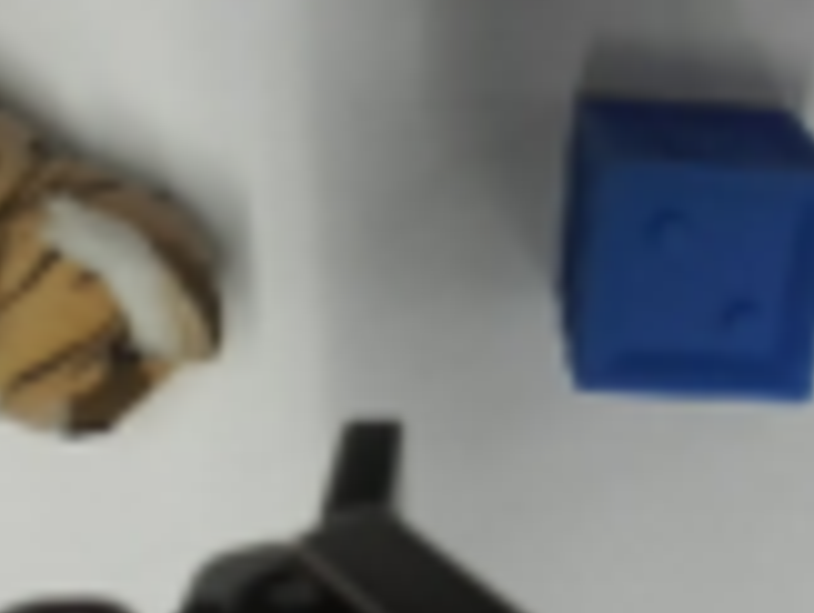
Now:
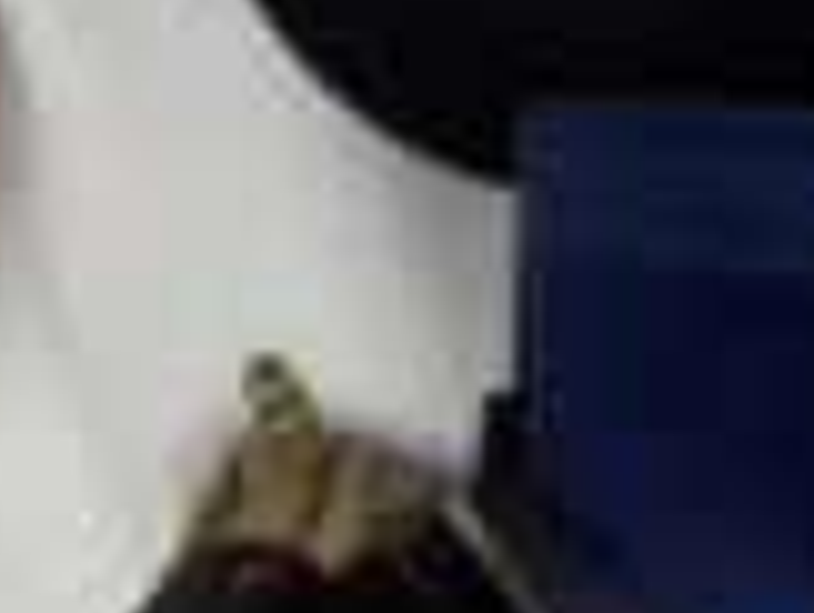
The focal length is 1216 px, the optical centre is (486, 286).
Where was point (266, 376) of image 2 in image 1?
out of view
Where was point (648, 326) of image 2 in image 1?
moved
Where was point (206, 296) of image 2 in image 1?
out of view
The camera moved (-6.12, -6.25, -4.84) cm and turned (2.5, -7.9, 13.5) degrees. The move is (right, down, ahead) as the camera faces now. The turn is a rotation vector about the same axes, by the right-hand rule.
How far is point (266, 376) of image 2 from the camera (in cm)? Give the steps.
Same point in image 1: out of view, so can't triangulate
Estimated depth ~ 34.0 cm
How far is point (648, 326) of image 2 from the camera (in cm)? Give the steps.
Same point in image 1: it moved, so can't triangulate
Estimated depth ~ 11.3 cm
